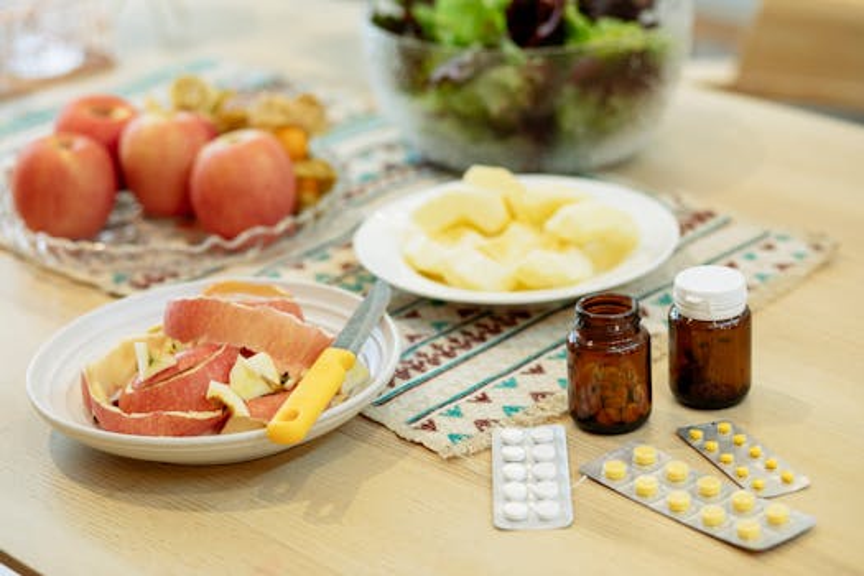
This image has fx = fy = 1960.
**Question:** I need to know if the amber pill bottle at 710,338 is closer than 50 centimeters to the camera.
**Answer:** no

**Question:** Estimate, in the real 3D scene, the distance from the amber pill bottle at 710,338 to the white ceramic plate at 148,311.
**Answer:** 34 centimeters

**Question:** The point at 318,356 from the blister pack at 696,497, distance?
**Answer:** 22 centimeters

